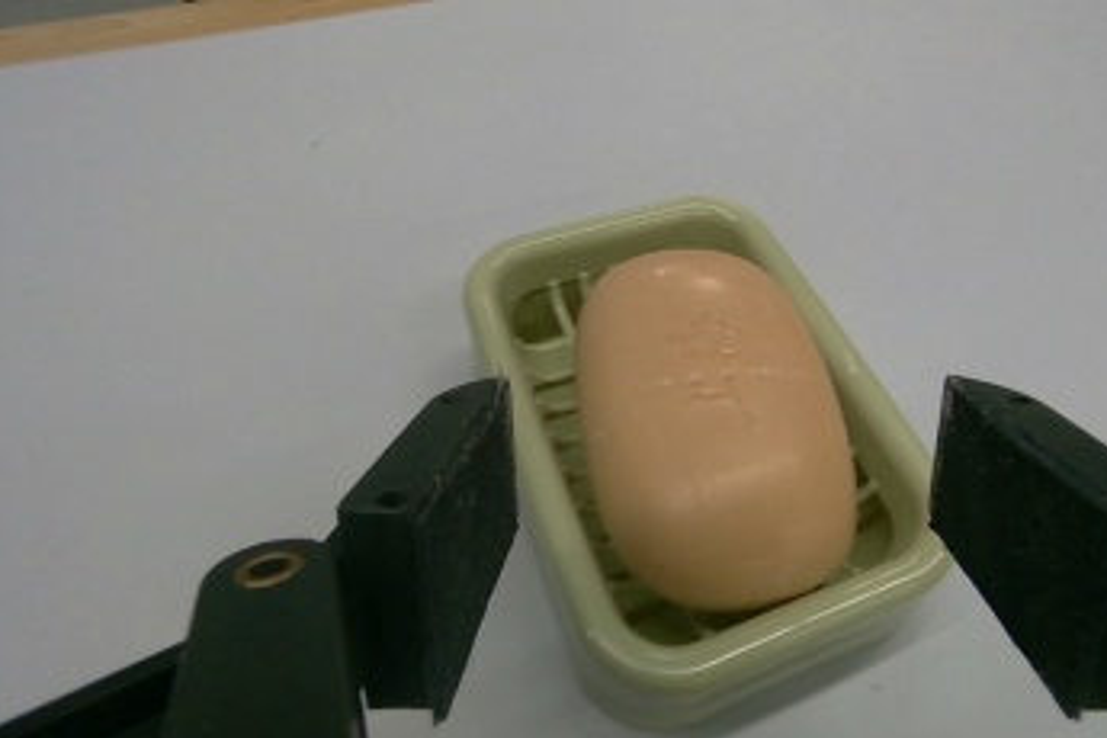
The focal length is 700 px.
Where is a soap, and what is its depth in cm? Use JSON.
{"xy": [713, 425], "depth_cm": 14.3}
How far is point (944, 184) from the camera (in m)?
0.26
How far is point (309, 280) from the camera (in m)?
0.22
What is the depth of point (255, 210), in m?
0.23
